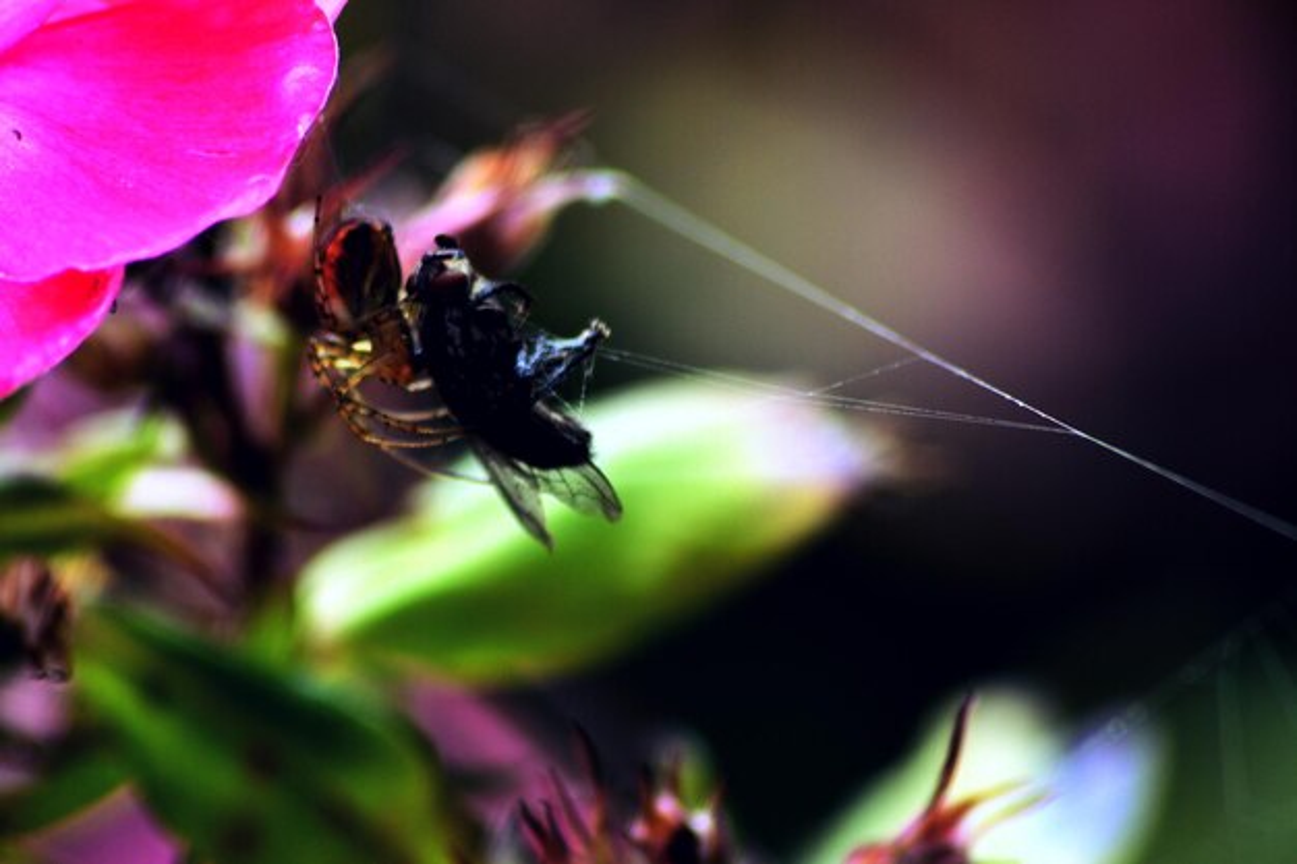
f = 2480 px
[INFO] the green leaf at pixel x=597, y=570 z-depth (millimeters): 92
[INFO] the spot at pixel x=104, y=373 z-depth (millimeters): 84
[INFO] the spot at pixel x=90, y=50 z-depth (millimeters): 63
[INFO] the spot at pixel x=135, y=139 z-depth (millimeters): 62
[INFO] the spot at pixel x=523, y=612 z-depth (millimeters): 93
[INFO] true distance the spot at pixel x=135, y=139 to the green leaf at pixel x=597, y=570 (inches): 1.3
